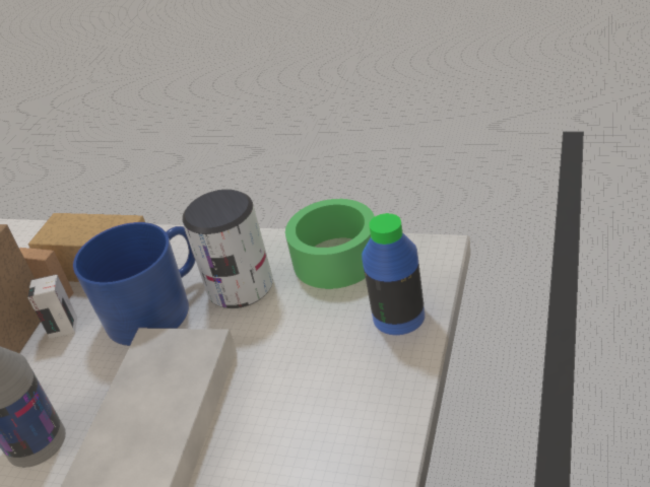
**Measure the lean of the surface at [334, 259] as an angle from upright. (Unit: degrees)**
1 deg

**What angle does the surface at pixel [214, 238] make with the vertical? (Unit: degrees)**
0 deg

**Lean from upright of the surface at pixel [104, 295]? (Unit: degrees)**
2 deg

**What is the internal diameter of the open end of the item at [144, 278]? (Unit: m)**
0.094 meters

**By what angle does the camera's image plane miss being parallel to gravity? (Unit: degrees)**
38 deg

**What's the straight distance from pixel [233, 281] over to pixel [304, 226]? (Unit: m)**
0.113 meters

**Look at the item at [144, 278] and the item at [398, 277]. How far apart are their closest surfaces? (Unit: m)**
0.200 meters

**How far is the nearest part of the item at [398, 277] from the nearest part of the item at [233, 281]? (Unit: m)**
0.122 meters

